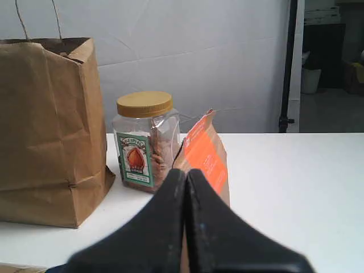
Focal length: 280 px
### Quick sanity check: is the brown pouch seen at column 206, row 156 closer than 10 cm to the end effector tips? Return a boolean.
false

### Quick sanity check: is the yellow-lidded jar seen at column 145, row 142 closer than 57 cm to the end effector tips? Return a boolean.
true

